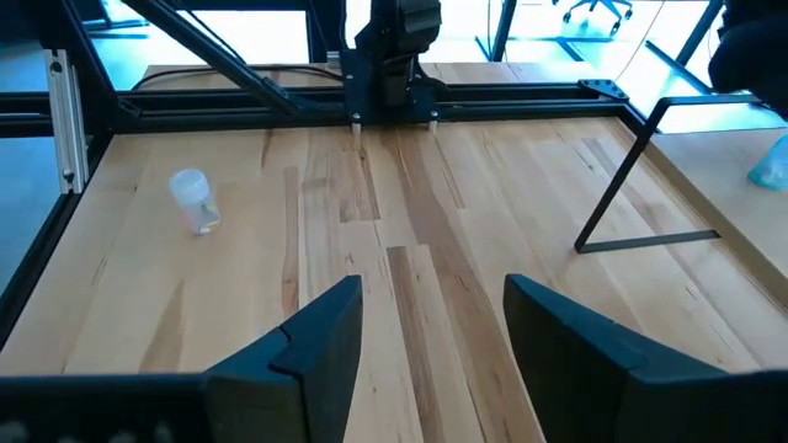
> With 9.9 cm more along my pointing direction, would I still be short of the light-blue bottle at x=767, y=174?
Yes
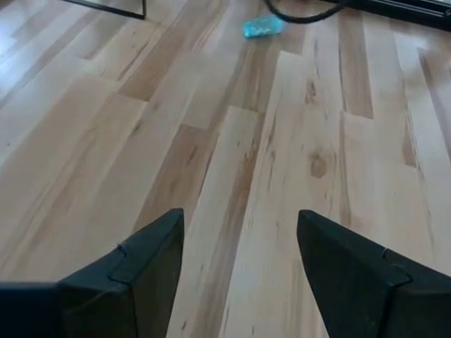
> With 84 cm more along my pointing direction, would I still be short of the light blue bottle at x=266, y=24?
No
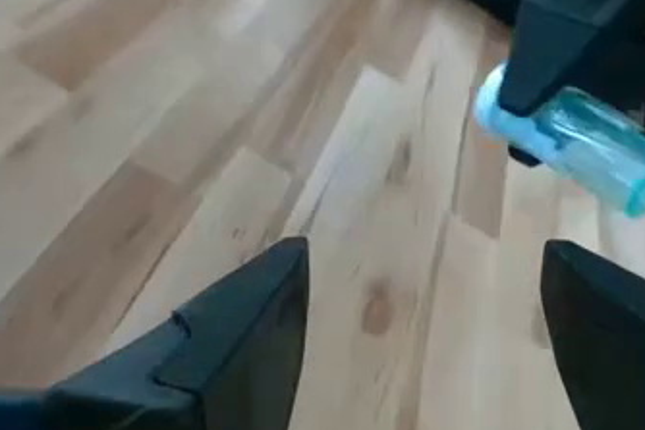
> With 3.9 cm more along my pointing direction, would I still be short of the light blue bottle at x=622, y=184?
Yes
